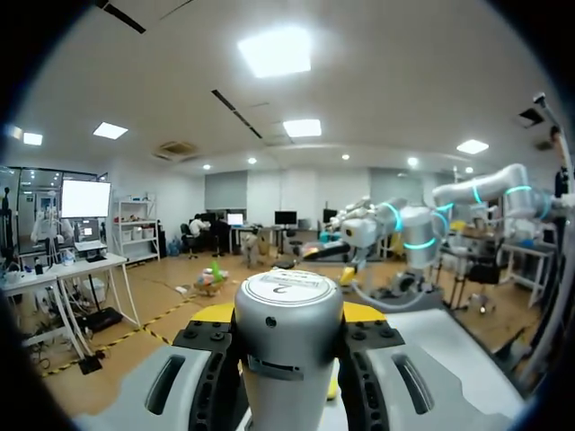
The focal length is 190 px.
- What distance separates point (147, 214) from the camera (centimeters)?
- 388.5 centimeters or so.
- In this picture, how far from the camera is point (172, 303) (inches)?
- About 76.0 inches.
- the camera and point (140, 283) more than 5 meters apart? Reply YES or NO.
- NO
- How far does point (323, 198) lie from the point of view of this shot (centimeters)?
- Approximately 507.9 centimeters.
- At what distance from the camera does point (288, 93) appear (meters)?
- Estimated at 2.024 meters.
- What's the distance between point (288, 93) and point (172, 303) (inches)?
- Close to 121.1 inches.
